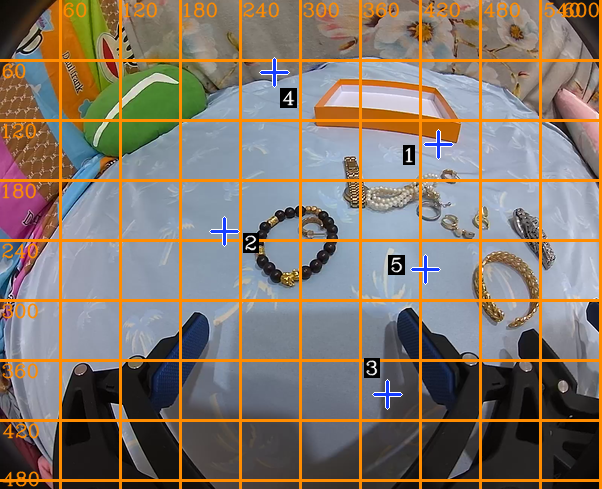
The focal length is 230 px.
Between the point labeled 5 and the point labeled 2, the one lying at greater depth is the point labeled 2.
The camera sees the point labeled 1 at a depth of 24 cm.
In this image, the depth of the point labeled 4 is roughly 49 cm.
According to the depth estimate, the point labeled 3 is 9 cm from the camera.
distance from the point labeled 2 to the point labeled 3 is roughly 16 cm
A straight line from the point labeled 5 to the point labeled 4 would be 62 cm long.
